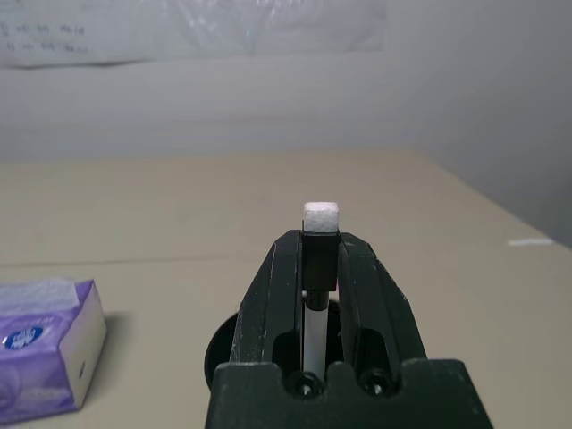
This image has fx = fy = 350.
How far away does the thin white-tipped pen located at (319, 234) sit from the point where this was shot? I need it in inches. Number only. 4.8
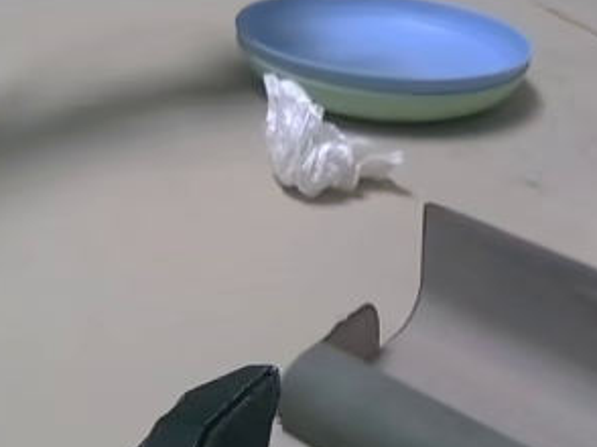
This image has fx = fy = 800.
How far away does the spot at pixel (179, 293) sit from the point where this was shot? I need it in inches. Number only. 12.8
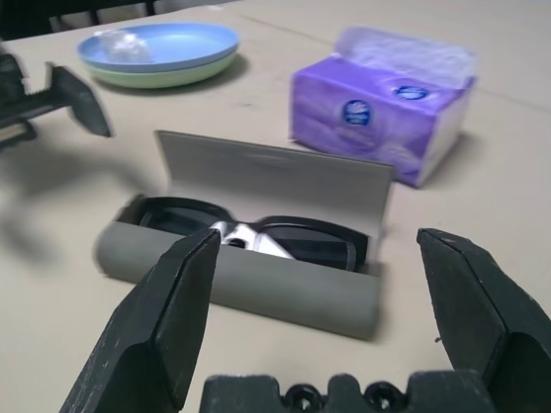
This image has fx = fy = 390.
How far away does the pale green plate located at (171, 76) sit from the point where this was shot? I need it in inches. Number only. 16.5
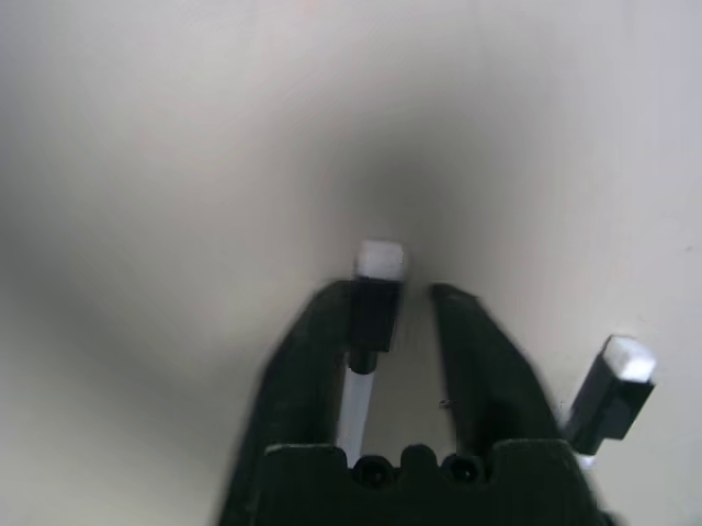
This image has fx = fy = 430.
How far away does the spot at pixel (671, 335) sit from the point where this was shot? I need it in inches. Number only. 4.9
